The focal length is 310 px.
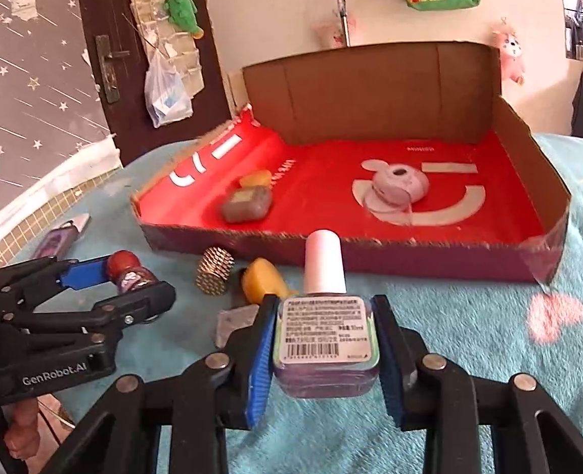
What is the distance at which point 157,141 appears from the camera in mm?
1125

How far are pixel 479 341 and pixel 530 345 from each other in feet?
0.112

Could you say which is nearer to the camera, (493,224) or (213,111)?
(493,224)

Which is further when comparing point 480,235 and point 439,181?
point 439,181

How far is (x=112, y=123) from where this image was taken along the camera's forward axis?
911 mm

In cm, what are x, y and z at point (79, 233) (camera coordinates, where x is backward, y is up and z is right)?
(-38.7, 0.2, -32.0)

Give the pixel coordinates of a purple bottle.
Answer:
(326, 341)

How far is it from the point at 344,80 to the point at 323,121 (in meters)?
0.069

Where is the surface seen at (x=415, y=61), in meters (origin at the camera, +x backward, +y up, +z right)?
(-0.318, 0.218, 0.150)

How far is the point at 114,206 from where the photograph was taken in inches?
17.70

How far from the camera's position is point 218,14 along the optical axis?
126.8 cm

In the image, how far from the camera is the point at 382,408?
0.448 ft

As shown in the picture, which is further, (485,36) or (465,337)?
(485,36)

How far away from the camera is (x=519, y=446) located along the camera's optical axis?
0.043m

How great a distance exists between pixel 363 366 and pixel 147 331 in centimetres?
19.1

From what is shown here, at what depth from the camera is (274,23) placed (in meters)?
1.225

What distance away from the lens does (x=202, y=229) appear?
0.782 feet

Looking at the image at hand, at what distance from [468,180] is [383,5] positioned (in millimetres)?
1208

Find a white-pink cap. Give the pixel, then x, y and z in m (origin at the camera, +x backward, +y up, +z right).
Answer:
[323,260], at (-0.129, -0.010, 0.013)
